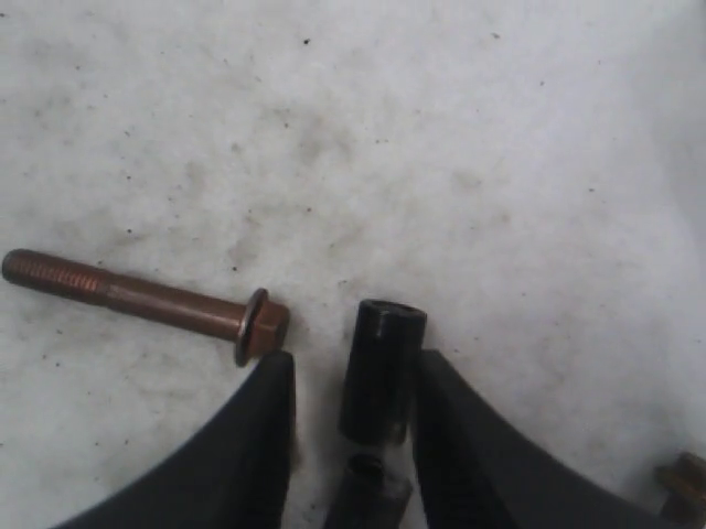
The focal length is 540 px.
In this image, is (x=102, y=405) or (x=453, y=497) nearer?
(x=453, y=497)

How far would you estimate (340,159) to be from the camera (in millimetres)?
146

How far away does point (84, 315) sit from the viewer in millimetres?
147

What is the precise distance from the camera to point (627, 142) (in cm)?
14.7

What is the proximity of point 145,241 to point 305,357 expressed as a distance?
0.05 m

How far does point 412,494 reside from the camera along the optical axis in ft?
0.46

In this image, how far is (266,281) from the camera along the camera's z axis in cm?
14.7

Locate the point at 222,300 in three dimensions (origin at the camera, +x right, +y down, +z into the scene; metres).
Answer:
(-0.034, 0.016, 0.140)

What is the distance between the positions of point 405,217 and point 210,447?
8.5 centimetres

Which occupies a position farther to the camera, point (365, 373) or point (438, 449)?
point (365, 373)

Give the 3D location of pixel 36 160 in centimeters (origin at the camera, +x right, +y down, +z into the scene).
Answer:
(-8.4, -2.1, 14.5)

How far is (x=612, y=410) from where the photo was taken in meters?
0.15

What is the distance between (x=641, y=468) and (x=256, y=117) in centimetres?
14.2

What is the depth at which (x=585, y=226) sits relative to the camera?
5.80 inches

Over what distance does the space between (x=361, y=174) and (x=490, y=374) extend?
0.07 meters

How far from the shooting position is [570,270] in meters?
0.15
